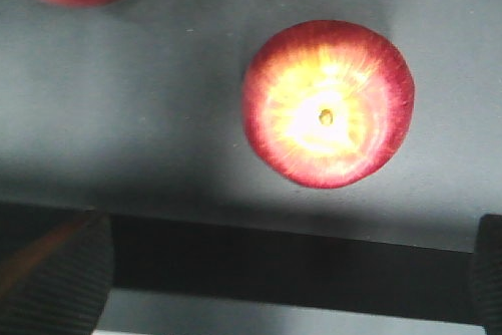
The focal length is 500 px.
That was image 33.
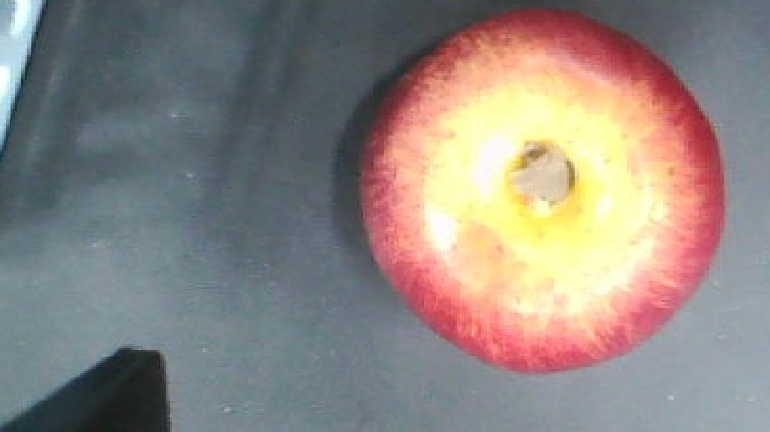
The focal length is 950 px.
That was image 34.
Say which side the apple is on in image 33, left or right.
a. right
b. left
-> a
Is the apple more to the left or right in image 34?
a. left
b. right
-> b
